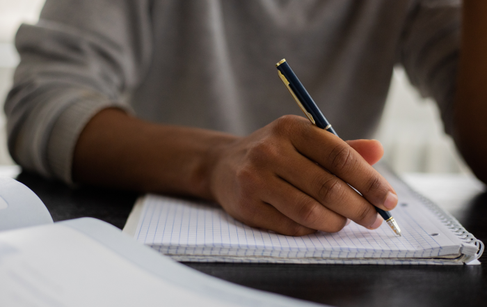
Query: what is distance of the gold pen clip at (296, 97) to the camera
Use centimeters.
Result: about 33.1 cm
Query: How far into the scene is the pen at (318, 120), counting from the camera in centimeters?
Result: about 33.5 cm
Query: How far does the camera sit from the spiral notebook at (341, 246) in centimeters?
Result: about 30.7 cm
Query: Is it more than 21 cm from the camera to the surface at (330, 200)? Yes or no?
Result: yes
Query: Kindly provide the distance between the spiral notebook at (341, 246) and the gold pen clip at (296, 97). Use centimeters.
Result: about 9.5 cm
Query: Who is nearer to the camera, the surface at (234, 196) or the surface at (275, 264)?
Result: the surface at (275, 264)
